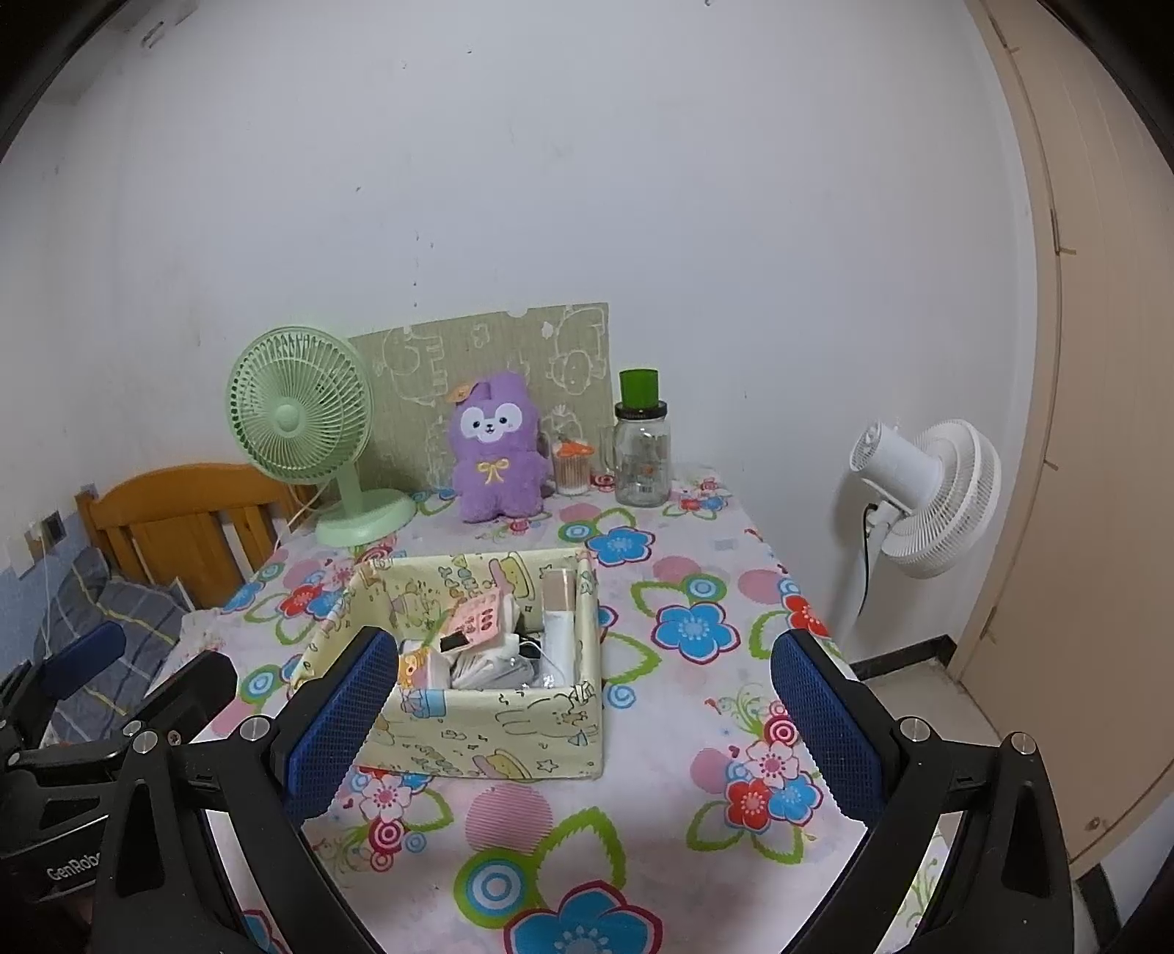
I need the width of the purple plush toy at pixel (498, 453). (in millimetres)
126 millimetres

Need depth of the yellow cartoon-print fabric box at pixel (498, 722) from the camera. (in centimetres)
23.0 centimetres

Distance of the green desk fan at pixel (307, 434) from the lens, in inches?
18.8 inches

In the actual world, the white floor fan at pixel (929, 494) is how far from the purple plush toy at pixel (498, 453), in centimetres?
67.7 centimetres

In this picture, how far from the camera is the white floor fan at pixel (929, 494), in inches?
22.6 inches

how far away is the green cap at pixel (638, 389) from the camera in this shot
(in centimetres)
56.8 centimetres

